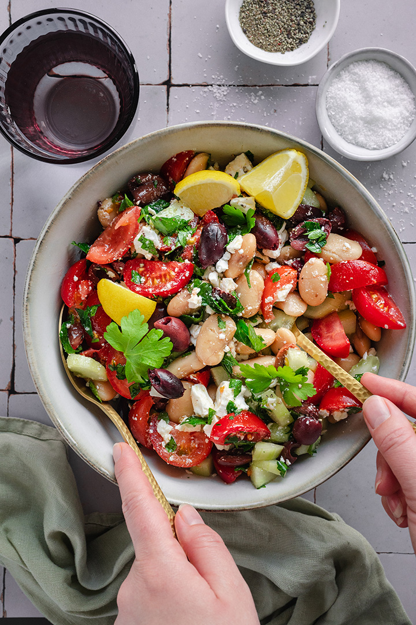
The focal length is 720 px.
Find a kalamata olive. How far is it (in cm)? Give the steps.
Location: (212, 244)
Endpoints: (205, 268), (218, 223)
Size in pixels = √((218 - 205)² + (268 - 223)²) = 47 px
Actual size ≈ 2.5 cm
Depth = focal length × actual size / size in pixels = 720 × 2.5 / 47 = 38.3 cm
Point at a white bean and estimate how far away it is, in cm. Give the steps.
Location: (214, 338)
Endpoints: (204, 363), (225, 315)
Size in pixels = √((225 - 204)² + (363 - 315)²) = 52 px
Actual size ≈ 2.8 cm
Depth = focal length × actual size / size in pixels = 720 × 2.8 / 52 = 38.8 cm
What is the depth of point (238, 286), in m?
0.392
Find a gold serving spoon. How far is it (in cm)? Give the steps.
Location: (120, 428)
Endpoints: (60, 313), (174, 535)
Size in pixels = √((174 - 60)² + (535 - 313)²) = 250 px
Actual size ≈ 14.1 cm
Depth = focal length × actual size / size in pixels = 720 × 14.1 / 250 = 40.6 cm
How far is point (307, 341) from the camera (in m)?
0.399
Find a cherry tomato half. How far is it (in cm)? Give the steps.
Location: (156, 276)
Endpoints: (123, 277), (191, 275)
Size in pixels = √((191 - 123)² + (277 - 275)²) = 68 px
Actual size ≈ 3.7 cm
Depth = focal length × actual size / size in pixels = 720 × 3.7 / 68 = 39.2 cm
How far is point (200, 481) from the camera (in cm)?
41.0
